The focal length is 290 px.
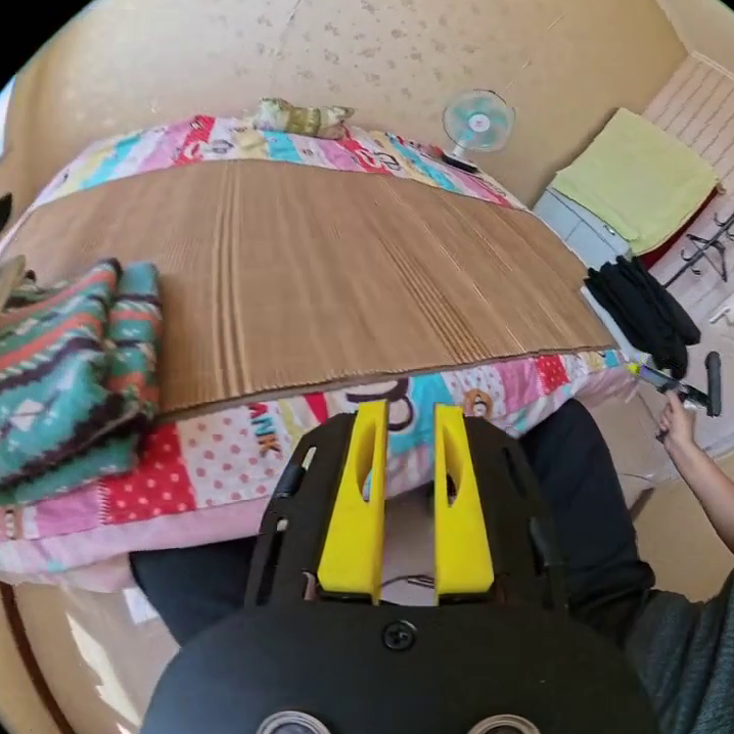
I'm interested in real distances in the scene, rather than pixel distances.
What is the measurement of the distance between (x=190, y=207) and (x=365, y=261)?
536 millimetres

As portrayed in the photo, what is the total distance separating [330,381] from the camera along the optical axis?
1.553 ft

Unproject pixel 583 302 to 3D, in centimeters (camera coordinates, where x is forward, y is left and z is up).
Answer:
(97.3, -87.1, 30.2)

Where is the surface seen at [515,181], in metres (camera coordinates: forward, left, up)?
(2.003, -1.173, 1.635)

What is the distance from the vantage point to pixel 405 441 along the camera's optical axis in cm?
46.8

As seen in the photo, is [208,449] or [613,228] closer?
[208,449]

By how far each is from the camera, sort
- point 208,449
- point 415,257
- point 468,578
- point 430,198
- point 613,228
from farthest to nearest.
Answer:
point 613,228 → point 430,198 → point 415,257 → point 208,449 → point 468,578

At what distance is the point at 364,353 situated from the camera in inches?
20.87

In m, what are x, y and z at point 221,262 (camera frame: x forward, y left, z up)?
(0.581, 0.319, 0.231)

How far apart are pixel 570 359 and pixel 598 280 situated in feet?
1.906

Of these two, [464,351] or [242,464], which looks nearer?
[242,464]

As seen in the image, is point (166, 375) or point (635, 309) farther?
point (635, 309)

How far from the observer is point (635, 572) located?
274 mm

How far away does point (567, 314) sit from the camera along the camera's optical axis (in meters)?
0.859

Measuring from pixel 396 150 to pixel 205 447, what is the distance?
1750mm

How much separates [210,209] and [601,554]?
123.6cm

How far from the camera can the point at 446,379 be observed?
543mm

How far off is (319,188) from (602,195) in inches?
91.61

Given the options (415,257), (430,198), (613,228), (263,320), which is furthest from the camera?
(613,228)

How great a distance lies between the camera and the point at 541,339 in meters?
0.713

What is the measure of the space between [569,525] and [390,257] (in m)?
0.768

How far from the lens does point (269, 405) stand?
0.424 meters

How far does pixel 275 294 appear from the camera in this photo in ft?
1.848
